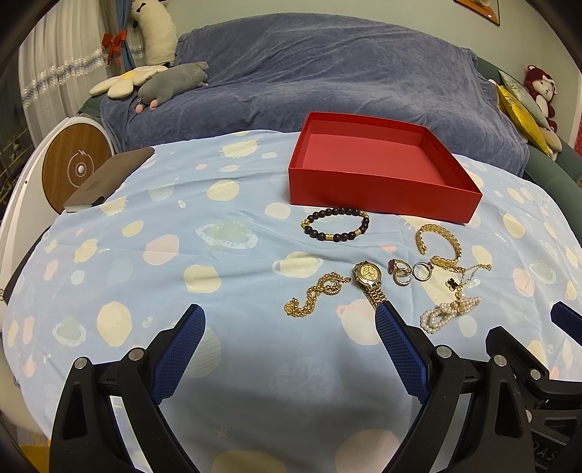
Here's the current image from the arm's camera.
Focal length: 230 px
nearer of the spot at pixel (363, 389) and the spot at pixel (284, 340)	The spot at pixel (363, 389)
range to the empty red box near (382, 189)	8.9 inches
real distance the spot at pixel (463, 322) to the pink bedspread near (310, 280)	Not found
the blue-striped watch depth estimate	Not in frame
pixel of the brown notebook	(108, 178)
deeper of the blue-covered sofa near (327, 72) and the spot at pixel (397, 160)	The blue-covered sofa near (327, 72)
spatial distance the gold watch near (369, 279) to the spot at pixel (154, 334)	7.4 inches
